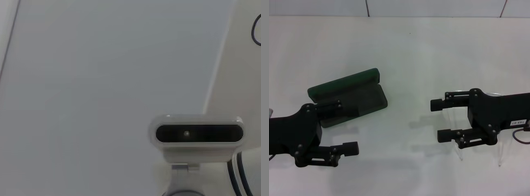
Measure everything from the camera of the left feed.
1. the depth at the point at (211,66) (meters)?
0.933m.
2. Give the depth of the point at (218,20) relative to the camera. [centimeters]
93.1cm.
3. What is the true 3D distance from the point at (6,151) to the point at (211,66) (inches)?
16.7in.
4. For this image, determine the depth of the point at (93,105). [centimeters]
94.9cm.
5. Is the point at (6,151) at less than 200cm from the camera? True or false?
True.
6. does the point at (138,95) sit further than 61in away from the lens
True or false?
False.
